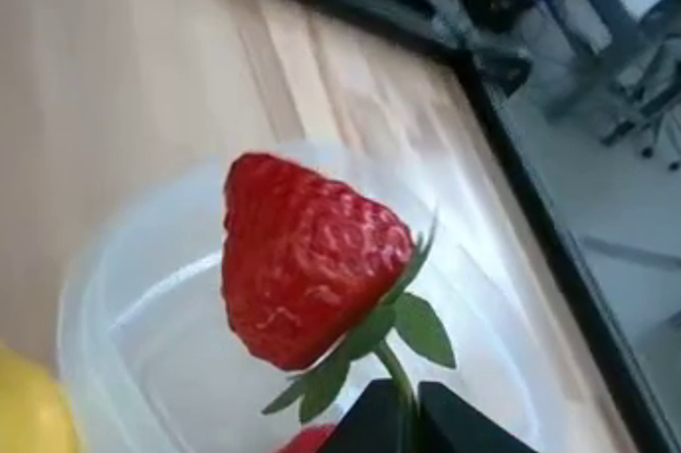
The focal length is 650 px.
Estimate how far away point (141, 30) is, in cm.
29.9
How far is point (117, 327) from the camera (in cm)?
20.6
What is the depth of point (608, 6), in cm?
313.8
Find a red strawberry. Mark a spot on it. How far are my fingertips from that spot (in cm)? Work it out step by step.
Where the fingertips would meet: at (423, 408), depth ≈ 10.9 cm
Red strawberry: at (317, 244), depth ≈ 11.3 cm
Ahead = object depth - fingertip depth = 11.3 - 10.9 = 0.4 cm
Right of the fingertips ≈ -1.8 cm
Down from the fingertips ≈ -2.8 cm
Total distance = sqrt(ahead^2 + right^2 + down^2) = sqrt(0.4^2 + (-1.8)^2 + (-2.8)^2) = 3.4 cm
